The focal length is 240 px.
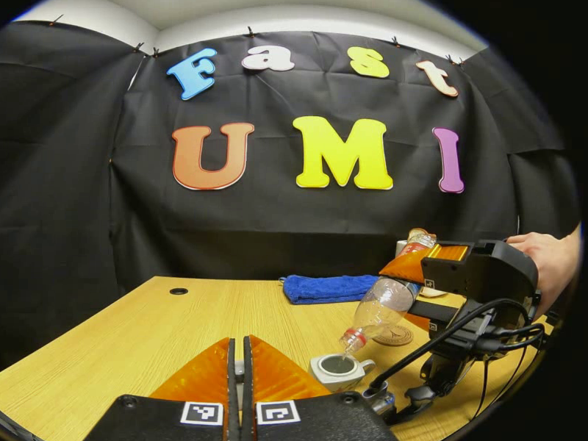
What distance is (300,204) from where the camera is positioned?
2.596 feet

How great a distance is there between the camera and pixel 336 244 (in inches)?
31.20

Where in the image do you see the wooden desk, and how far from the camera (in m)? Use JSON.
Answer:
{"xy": [125, 340], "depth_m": 0.270}

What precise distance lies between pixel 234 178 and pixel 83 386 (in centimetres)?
78.1

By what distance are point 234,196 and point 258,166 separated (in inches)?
5.84

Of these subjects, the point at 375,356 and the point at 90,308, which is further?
the point at 90,308

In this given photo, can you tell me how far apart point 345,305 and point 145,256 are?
74.1 cm

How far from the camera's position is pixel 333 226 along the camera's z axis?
0.791m

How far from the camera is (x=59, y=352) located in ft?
0.520

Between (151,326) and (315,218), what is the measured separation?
60.7 centimetres

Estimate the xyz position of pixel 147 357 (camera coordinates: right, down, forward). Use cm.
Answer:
(-21.0, 23.5, 24.3)

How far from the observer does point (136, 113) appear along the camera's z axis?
76.2 centimetres

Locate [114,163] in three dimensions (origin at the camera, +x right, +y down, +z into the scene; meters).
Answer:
(-0.702, -0.291, 0.721)

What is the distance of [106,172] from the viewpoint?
2.266 ft

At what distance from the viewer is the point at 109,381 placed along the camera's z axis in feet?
0.518

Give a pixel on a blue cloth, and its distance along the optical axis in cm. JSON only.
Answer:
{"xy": [327, 288], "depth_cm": 62.4}

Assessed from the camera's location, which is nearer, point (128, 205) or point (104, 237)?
point (104, 237)

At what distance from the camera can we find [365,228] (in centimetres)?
80.0

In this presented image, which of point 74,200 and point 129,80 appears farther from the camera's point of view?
point 129,80
